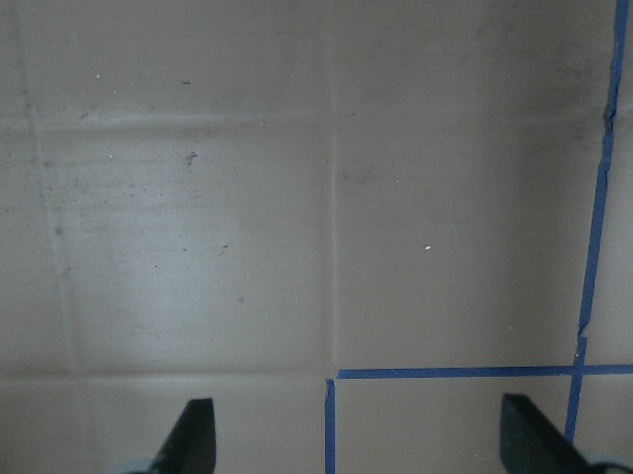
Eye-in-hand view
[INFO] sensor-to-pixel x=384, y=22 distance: 377 millimeters
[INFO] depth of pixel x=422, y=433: 465 millimeters
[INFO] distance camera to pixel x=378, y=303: 433 millimeters
